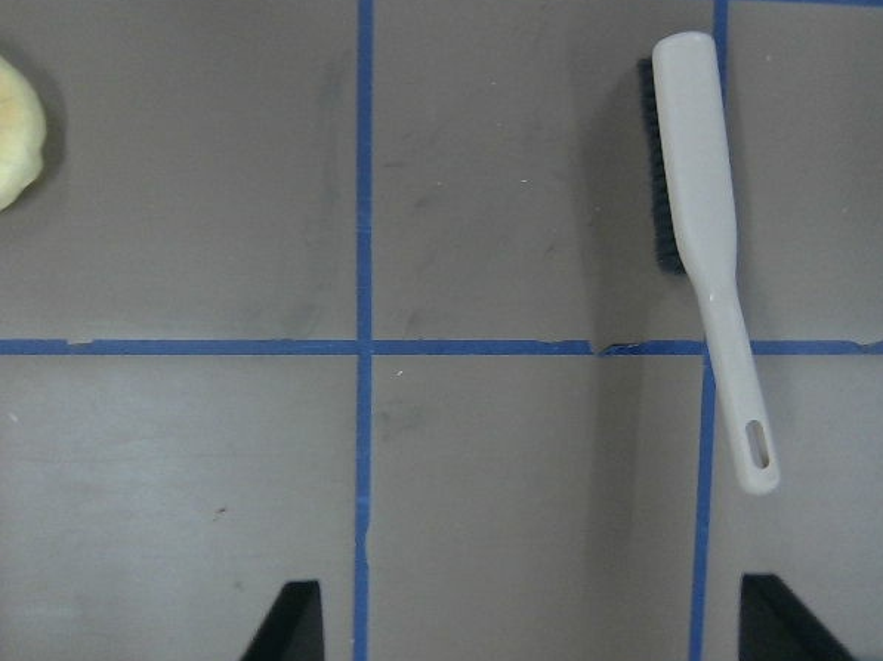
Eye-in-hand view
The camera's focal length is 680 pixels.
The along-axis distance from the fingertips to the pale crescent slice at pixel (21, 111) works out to 264 millimetres.
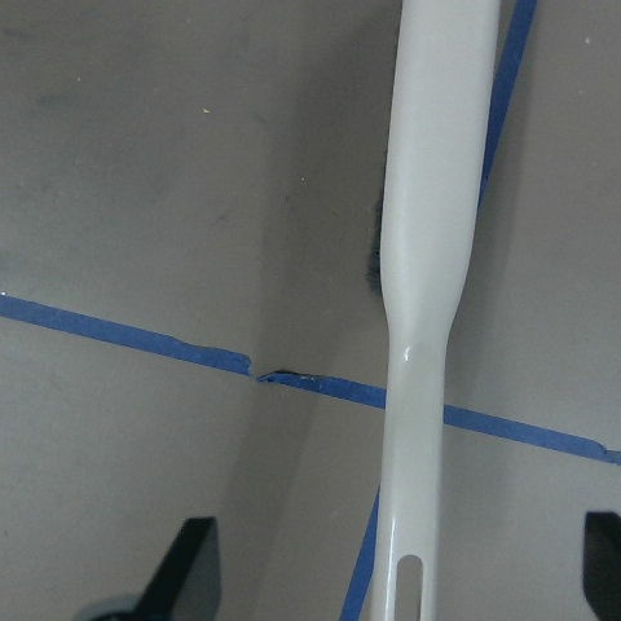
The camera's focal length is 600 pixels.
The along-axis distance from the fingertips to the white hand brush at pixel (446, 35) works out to 86 millimetres.
